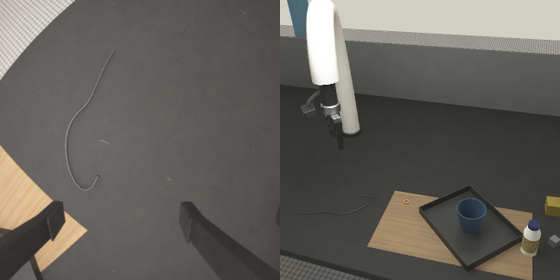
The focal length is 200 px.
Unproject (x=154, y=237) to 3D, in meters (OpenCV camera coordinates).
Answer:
(0.029, 0.189, 0.350)

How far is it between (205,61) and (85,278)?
51.3 cm

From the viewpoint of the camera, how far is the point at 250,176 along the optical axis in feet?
1.124

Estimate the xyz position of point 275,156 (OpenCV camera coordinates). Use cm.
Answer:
(27.8, 3.3, 34.0)

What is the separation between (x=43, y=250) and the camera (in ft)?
1.144

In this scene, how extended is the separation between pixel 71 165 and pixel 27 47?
24.1 centimetres

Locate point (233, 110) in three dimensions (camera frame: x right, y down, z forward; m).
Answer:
(0.168, -0.054, 0.327)

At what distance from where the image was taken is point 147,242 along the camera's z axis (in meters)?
0.351

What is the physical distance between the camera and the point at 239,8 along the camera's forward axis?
30.6cm

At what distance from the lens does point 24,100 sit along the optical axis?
31.5 centimetres

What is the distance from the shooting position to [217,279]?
370mm

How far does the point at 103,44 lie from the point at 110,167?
213 millimetres

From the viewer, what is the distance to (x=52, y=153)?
327mm

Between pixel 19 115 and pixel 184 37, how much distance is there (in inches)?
13.14

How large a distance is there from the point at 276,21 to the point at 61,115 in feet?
1.617

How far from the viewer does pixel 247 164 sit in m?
0.339

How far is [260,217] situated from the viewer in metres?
0.354
